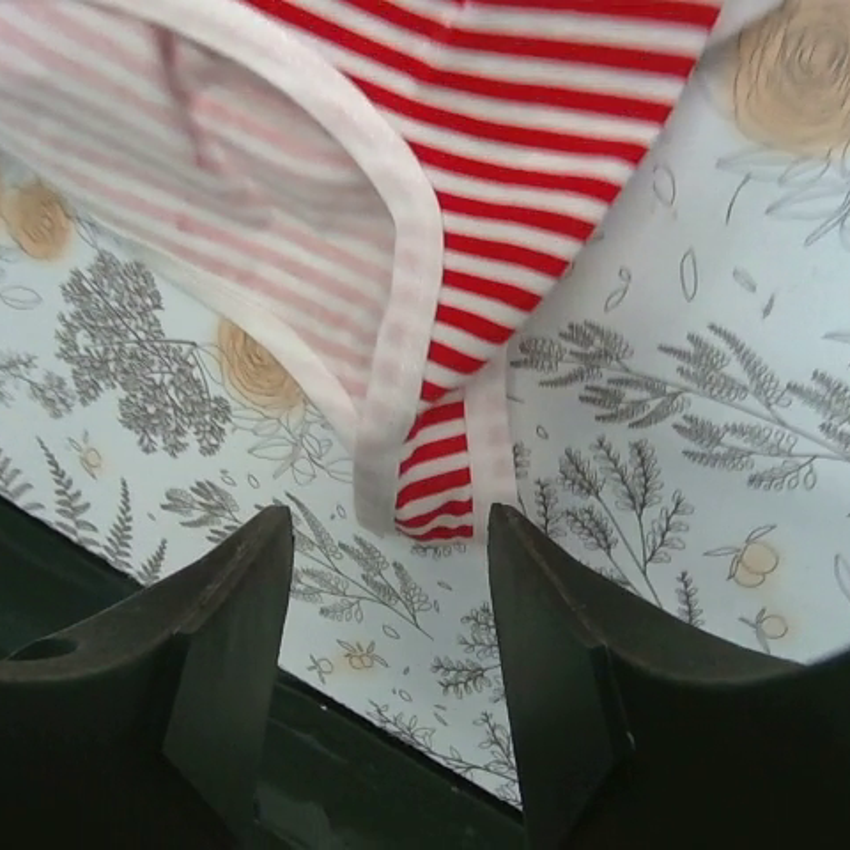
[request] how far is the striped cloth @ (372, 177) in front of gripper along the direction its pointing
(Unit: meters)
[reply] 0.083
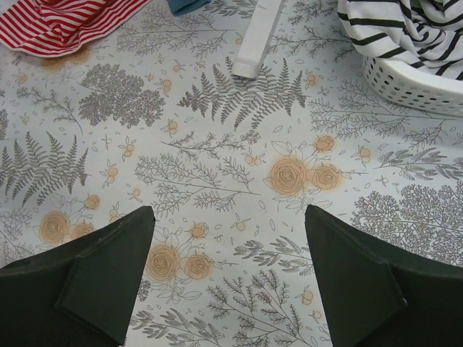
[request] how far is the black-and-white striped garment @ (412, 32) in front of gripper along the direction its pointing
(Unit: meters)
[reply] 0.184
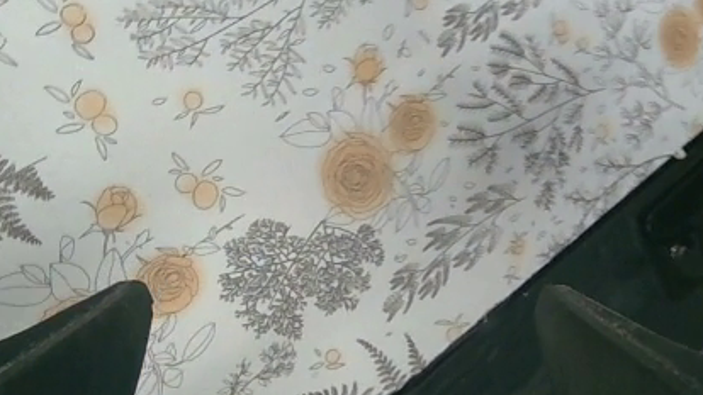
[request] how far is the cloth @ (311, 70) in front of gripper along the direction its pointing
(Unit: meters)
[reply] 0.177
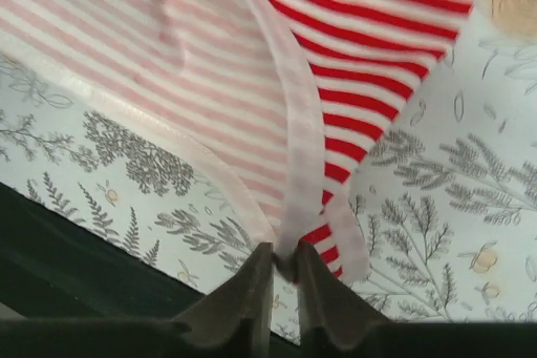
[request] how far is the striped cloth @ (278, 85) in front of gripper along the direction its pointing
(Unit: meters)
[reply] 0.080
